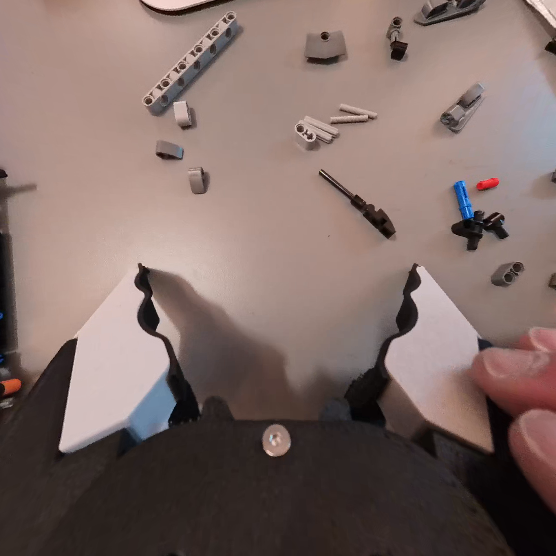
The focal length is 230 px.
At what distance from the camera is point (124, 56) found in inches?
6.33

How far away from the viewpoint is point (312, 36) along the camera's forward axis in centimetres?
15.3

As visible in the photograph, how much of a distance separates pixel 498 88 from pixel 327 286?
0.576ft

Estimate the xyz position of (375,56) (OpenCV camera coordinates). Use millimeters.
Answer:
(67, -151, 159)

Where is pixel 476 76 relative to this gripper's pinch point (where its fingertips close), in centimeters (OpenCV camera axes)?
(13.3, -12.0, 0.4)

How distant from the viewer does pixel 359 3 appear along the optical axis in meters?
0.165

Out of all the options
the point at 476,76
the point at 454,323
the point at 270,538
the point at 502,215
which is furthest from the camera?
the point at 476,76

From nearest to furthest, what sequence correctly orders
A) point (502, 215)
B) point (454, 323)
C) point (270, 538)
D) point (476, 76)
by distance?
point (270, 538), point (454, 323), point (502, 215), point (476, 76)

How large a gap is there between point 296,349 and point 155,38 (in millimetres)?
231

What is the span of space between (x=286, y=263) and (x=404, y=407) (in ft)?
0.312

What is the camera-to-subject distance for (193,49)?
152 mm

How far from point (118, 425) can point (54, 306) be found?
0.127m

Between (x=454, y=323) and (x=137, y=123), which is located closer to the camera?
(x=454, y=323)

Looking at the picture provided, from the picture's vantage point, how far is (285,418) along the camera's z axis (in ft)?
0.424

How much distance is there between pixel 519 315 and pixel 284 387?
14.3 cm

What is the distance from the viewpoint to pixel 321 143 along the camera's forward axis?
15.1cm

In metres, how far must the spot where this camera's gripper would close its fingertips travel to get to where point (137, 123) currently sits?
0.127

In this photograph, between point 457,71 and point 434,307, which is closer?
point 434,307

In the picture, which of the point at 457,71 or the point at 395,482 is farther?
the point at 457,71

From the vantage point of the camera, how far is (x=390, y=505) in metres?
0.041

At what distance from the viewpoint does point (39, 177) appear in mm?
149

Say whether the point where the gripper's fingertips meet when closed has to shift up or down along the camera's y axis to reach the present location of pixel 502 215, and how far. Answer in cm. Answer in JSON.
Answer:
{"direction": "up", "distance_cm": 2.1}

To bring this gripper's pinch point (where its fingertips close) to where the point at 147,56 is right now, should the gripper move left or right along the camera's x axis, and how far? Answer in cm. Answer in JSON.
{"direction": "left", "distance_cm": 9.0}

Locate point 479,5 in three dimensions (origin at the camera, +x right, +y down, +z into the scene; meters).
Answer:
(0.139, -0.188, 0.160)

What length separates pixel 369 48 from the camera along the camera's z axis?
0.525 feet

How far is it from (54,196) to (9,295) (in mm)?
66

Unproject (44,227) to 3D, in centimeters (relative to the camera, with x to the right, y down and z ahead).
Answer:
(-14.5, -3.1, 14.5)
